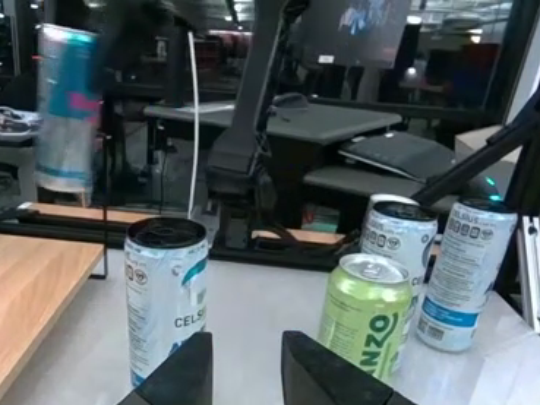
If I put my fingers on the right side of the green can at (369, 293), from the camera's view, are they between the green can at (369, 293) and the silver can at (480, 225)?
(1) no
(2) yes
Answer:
2
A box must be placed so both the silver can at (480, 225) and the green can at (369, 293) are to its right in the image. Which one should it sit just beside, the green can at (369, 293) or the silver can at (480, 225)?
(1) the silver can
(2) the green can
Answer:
2
